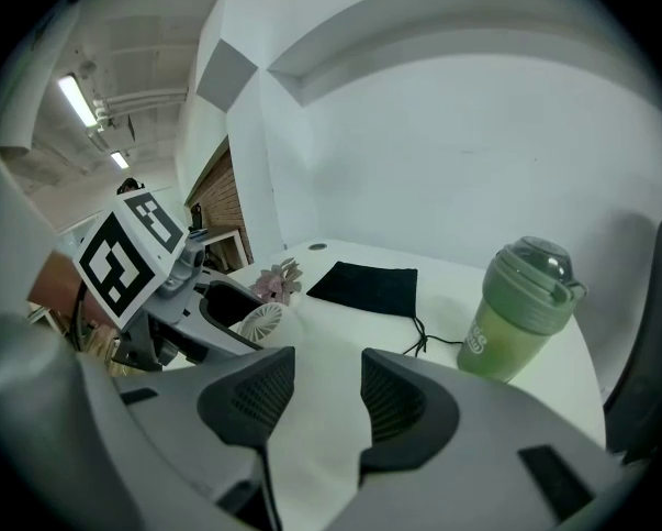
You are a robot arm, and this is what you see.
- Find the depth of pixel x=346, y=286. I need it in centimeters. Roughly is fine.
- 33 cm
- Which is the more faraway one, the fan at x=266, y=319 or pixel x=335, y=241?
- pixel x=335, y=241
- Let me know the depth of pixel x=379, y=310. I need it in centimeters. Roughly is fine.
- 26 cm
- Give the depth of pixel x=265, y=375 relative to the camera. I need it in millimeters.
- 63 mm
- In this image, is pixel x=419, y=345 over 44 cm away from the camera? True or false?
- false
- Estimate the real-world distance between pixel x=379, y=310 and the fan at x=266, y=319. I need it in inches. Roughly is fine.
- 7 in
